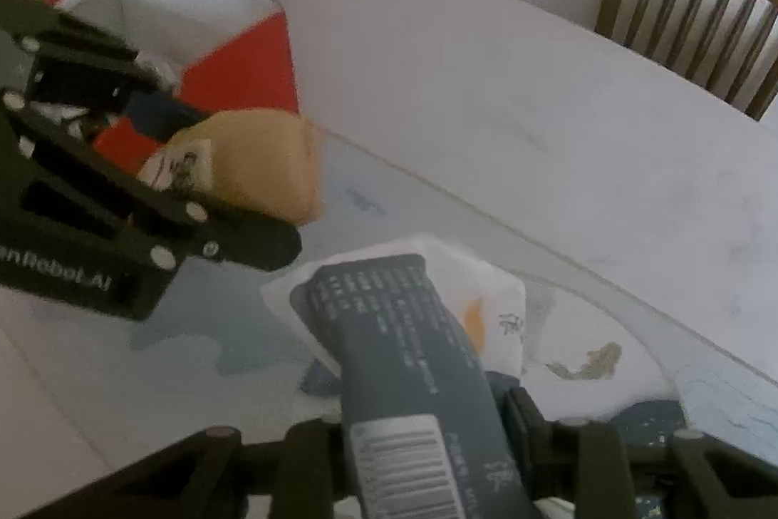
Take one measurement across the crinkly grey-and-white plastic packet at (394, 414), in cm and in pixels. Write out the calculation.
True span ≈ 3.0 cm
Endpoints: (343, 429), (489, 387)
Span in the image = sqrt((489 - 343)^2 + (429 - 387)^2) = 152 px
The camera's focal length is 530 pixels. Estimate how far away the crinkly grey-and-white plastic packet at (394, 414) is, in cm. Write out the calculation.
Depth = focal length * true span / span in the image = 530 * 3.0 / 152 = 10.5 cm
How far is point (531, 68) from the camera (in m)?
0.48
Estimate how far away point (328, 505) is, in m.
0.07
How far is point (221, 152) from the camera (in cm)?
15.1
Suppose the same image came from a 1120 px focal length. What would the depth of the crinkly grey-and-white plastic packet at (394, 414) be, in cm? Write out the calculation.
Depth = focal length * true span / span in the image = 1120 * 3.0 / 152 = 22.1 cm
